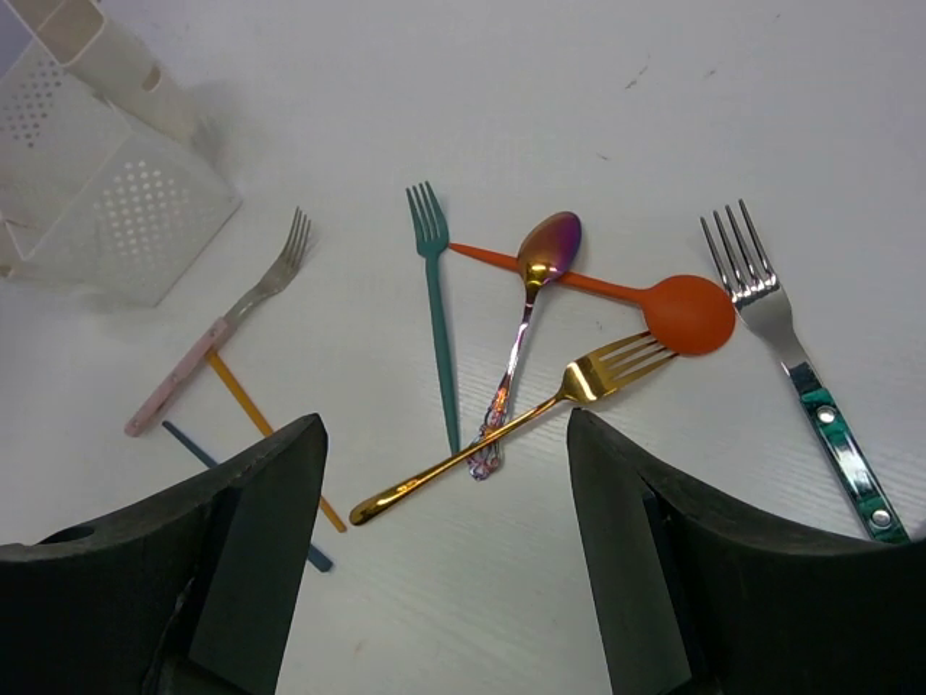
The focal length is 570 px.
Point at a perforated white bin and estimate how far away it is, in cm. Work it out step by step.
Location: (110, 206)
Opposite edges: (27, 274), (136, 118)
Size in the image = sqrt((136 - 27)^2 + (274 - 118)^2) = 190 px
Physical size ≈ 13.1 cm
Distance = focal length * physical size / size in the image = 570 * 13.1 / 190 = 39.3 cm
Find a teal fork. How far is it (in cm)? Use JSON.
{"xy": [431, 235], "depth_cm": 37.2}
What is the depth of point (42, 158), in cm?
49.9
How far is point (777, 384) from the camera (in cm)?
27.1
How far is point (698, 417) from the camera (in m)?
0.28
